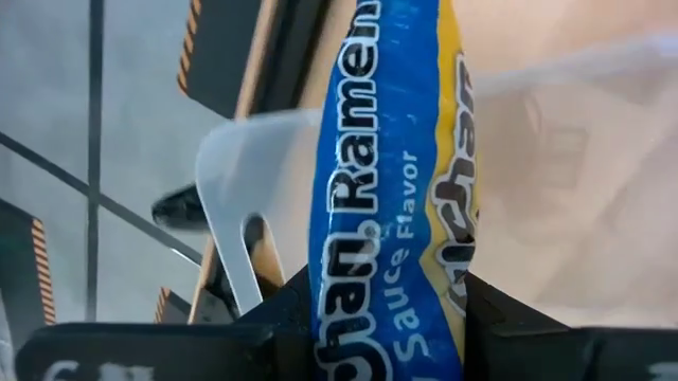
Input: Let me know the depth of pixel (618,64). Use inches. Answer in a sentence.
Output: The image puts pixel (618,64) at a depth of 5.4 in.
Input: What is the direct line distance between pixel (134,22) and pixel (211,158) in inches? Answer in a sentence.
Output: From pixel (134,22) to pixel (211,158) it is 52.5 in.
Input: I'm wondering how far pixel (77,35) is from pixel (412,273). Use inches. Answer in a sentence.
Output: distance from pixel (412,273) to pixel (77,35) is roughly 67.1 in
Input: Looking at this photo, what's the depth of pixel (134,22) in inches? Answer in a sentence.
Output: From where the picture was taken, pixel (134,22) is about 46.3 in away.
